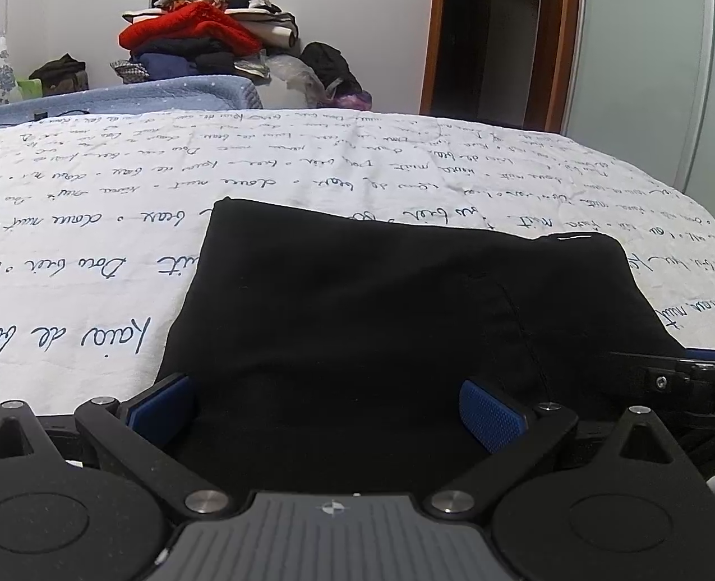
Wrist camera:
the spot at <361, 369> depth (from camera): 14.3 centimetres.
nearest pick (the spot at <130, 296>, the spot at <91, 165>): The spot at <130, 296>.
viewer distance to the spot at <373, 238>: 21.7 centimetres.
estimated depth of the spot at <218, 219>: 22.0 centimetres.
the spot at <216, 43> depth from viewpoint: 153.9 centimetres.
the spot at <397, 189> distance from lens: 35.0 centimetres.
